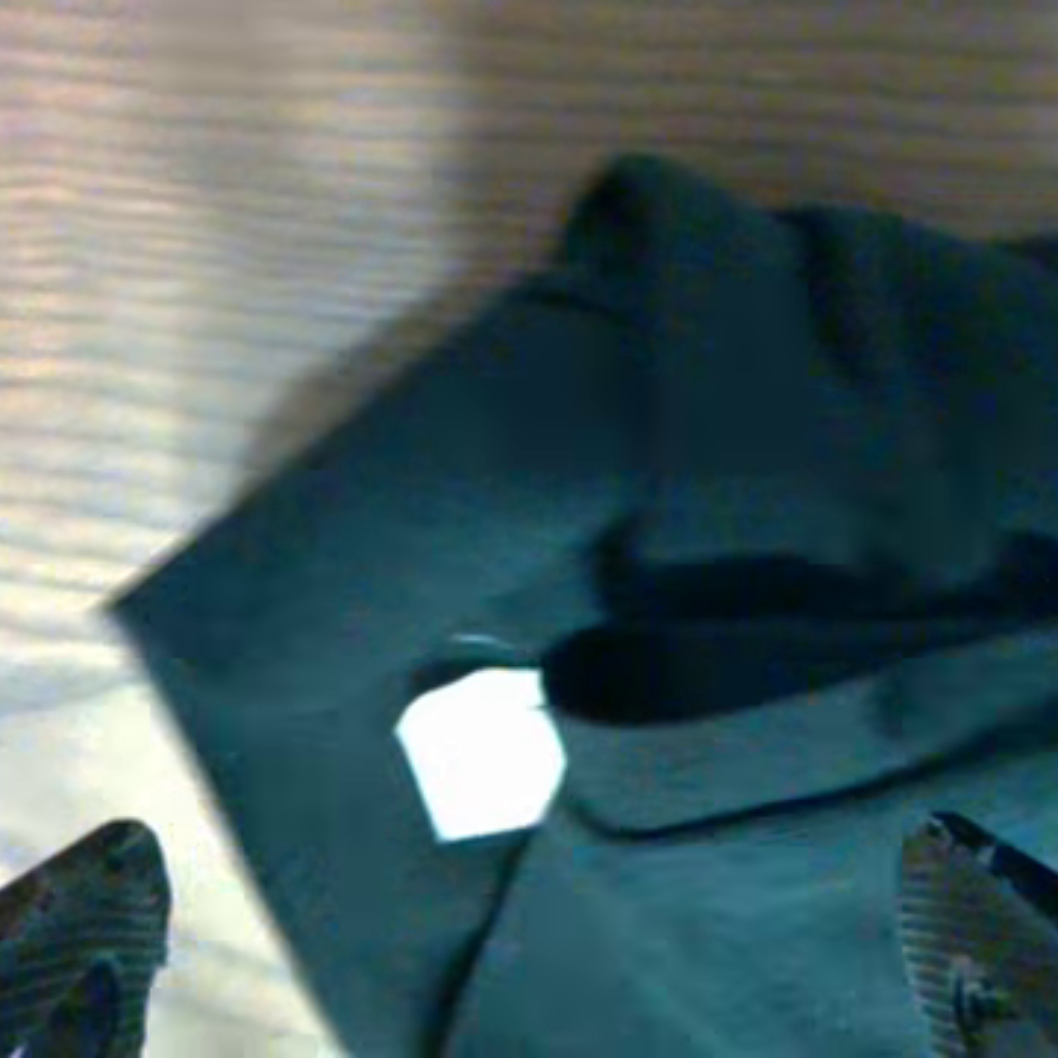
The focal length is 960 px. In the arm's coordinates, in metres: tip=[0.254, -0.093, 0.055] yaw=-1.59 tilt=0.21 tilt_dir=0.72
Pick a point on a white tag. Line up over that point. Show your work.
White tag: at (483, 756)
Going straight down, the gripper lands at: (584, 631)
Gap right in the image ≈ -0.017 m
Gap up in the image ≈ -0.027 m
Image right, in the arm's axes = (cos(yaw), sin(yaw)) = (cos(-1.59), sin(-1.59)) = (-0.019, -1.000)
Image up, in the arm's axes = (-sin(yaw), cos(yaw)) = (1.000, -0.019)
Move = gap right × image right + gap up × image up = -0.017 × (-0.019, -1.000) + (-0.027) × (1.000, -0.019) = (-0.027, 0.018) m
New position = tip + move = (0.254, -0.093) + (-0.027, 0.018) = (0.227, -0.075) m
Distance to move = √((-0.027)² + 0.018²) = 0.032 m
Already lined up (within 0.02 m)? 0.032 ≥ 0.02, so no
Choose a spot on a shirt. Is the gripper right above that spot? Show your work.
Shirt: at (968, 562)
Going straight down, the gripper lands at: (584, 631)
Gap right in the image ≈ 0.056 m
Gap up in the image ≈ 0.017 m
Image right, in the arm's axes = (cos(yaw), sin(yaw)) = (cos(-1.59), sin(-1.59)) = (-0.019, -1.000)
Image up, in the arm's axes = (-sin(yaw), cos(yaw)) = (1.000, -0.019)
Move = gap right × image right + gap up × image up = 0.056 × (-0.019, -1.000) + 0.017 × (1.000, -0.019) = (0.016, -0.056) m
New position = tip + move = (0.254, -0.093) + (0.016, -0.056) = (0.270, -0.149) m
Distance to move = √(0.016² + (-0.056)²) = 0.058 m
Lined up (within 0.02 m)? 0.058 ≥ 0.02, so no
